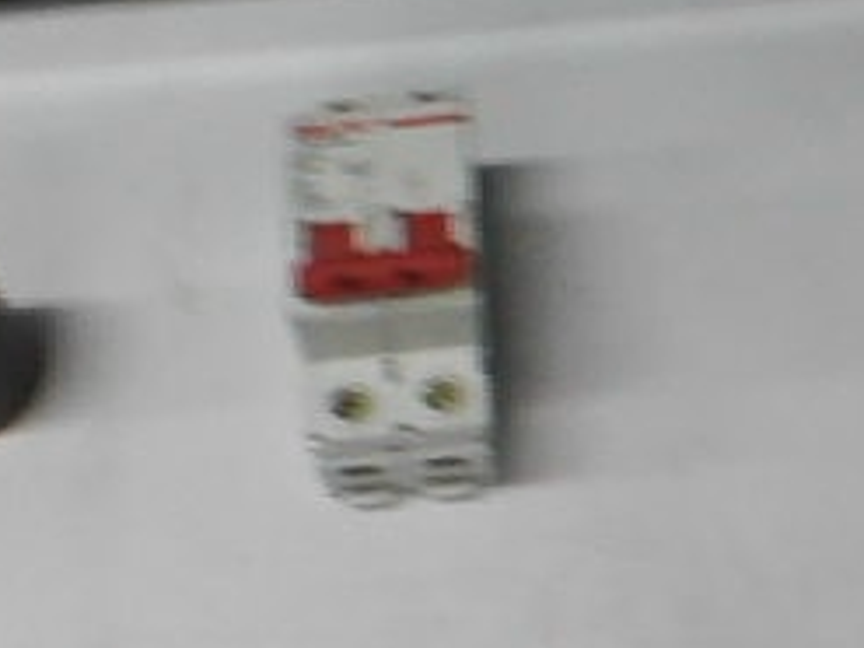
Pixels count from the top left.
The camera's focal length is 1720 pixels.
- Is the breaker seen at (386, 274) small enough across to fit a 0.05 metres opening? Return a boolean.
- true
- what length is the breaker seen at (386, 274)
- I'd put the breaker seen at (386, 274) at 81 millimetres.
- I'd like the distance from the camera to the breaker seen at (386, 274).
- 305 millimetres or so.
